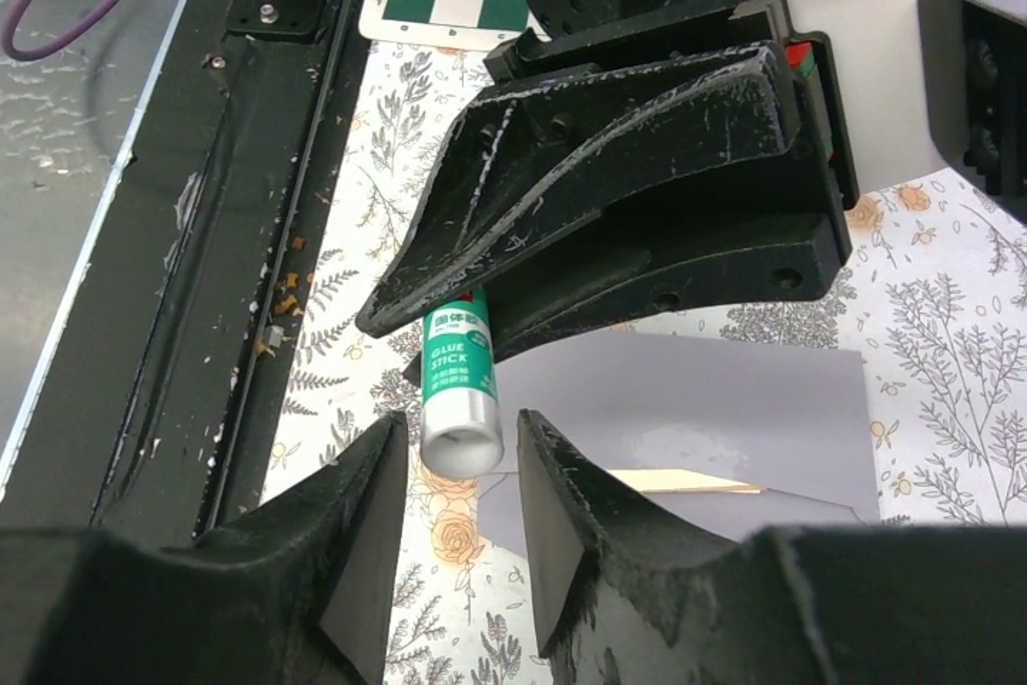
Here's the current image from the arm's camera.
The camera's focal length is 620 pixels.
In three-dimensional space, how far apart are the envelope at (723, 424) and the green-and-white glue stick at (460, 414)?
26.4 cm
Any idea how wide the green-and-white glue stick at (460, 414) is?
1.7 cm
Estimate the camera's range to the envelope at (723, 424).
35.4 cm
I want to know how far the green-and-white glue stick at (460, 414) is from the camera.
14.0 cm
